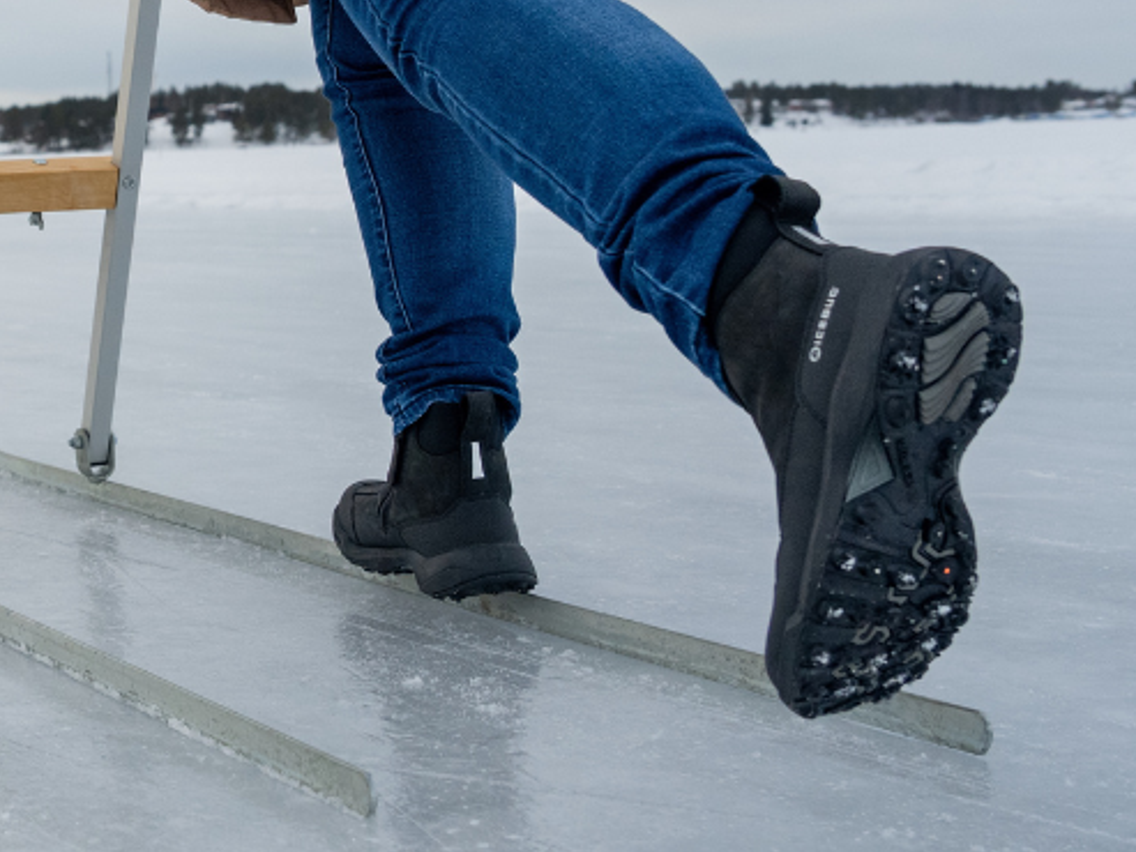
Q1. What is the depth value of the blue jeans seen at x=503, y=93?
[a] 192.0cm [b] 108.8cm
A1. [a]

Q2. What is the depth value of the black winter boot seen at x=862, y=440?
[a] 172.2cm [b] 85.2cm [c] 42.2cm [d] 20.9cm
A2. [a]

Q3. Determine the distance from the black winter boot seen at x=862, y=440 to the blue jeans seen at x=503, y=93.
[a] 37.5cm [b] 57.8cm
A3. [a]

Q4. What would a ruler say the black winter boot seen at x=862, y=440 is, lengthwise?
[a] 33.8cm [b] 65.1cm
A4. [a]

